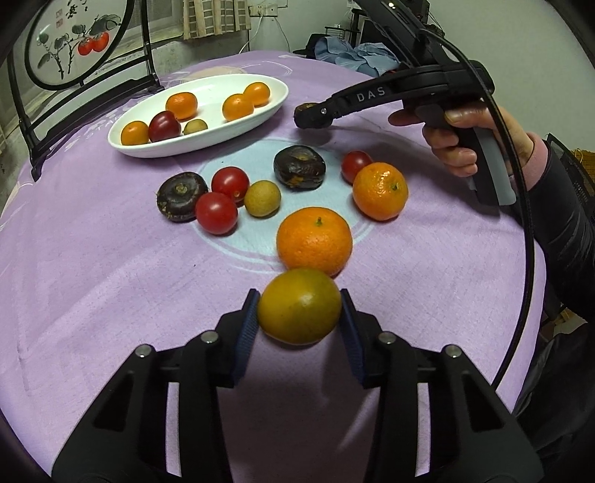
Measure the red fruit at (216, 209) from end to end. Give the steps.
Real size: about 2.7 cm
Endpoints: (216, 192), (216, 234)
Size in pixels = 234 - 192 = 42 px
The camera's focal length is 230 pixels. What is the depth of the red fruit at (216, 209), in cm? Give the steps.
Distance = focal length * real size / size in pixels = 230 * 2.7 / 42 = 14.8 cm
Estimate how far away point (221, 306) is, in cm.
12.2
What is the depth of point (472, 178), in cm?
15.4
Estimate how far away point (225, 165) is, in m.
0.20
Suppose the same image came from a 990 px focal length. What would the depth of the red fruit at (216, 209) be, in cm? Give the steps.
Distance = focal length * real size / size in pixels = 990 * 2.7 / 42 = 63.6 cm
